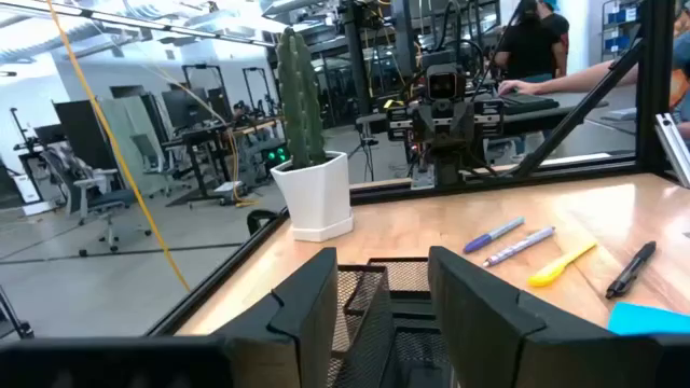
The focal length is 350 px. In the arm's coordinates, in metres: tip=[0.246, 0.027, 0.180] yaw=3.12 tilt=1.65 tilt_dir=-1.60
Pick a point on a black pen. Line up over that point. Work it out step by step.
Black pen: pixel (619, 287)
Where the gripper would land: below the image
Error right in the image ~ 0.238 m
Error up in the image ~ 0.220 m
Image right, in the arm's axes = (cos(yaw), sin(yaw)) = (cos(3.12), sin(3.12)) = (-1.000, 0.022)
Image up, in the arm's axes = (-sin(yaw), cos(yaw)) = (-0.022, -1.000)
Move = error right * image right + error up * image up = 0.238 * (-1.000, 0.022) + 0.220 * (-0.022, -1.000) = (-0.243, -0.215) m
Target = tip + move = (0.246, 0.027) + (-0.243, -0.215) = (0.003, -0.188) m
Distance to move = sqrt((-0.243)**2 + (-0.215)**2) = 0.324 m
Already lined up (within 0.02 m)? 0.324 >= 0.02, so no
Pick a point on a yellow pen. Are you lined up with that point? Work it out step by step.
Yellow pen: pixel (544, 276)
Where the gripper would land: below the image
Error right in the image ~ 0.184 m
Error up in the image ~ 0.263 m
Image right, in the arm's axes = (cos(yaw), sin(yaw)) = (cos(3.12), sin(3.12)) = (-1.000, 0.022)
Image up, in the arm's axes = (-sin(yaw), cos(yaw)) = (-0.022, -1.000)
Move = error right * image right + error up * image up = 0.184 * (-1.000, 0.022) + 0.263 * (-0.022, -1.000) = (-0.190, -0.259) m
Target = tip + move = (0.246, 0.027) + (-0.190, -0.259) = (0.056, -0.232) m
Distance to move = sqrt((-0.190)**2 + (-0.259)**2) = 0.321 m
Lined up (within 0.02 m)? 0.321 >= 0.02, so no
